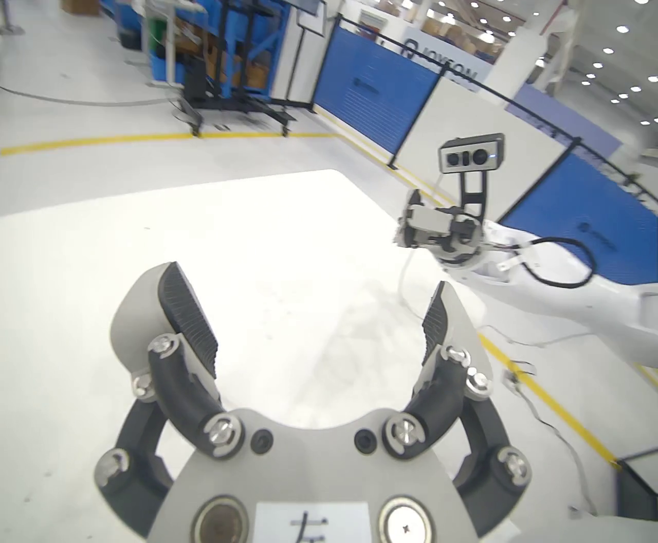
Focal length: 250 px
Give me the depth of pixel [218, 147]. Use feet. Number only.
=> 6.3
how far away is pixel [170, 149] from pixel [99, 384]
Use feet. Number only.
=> 6.4
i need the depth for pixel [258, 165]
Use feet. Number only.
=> 6.6
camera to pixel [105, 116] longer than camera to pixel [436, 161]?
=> No.
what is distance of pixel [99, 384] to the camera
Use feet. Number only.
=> 0.8
